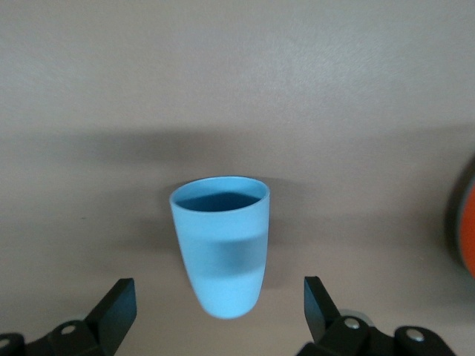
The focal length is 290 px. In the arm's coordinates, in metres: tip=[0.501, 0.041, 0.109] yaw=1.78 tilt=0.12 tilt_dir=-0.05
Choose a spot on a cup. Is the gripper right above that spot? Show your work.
Cup: at (226, 266)
Where the gripper would land: (226, 242)
Error right in the image ≈ 0.000 m
Error up in the image ≈ -0.021 m
Image right, in the arm's axes = (cos(yaw), sin(yaw)) = (cos(1.78), sin(1.78)) = (-0.208, 0.978)
Image up, in the arm's axes = (-sin(yaw), cos(yaw)) = (-0.978, -0.208)
Move = error right × image right + error up × image up = 0.000 × (-0.208, 0.978) + (-0.021) × (-0.978, -0.208) = (0.021, 0.004) m
New position = tip + move = (0.501, 0.041) + (0.021, 0.004) = (0.522, 0.045) m
Distance to move = √(0.021² + 0.004²) = 0.021 m
Lined up (within 0.02 m)? 0.021 ≥ 0.02, so no
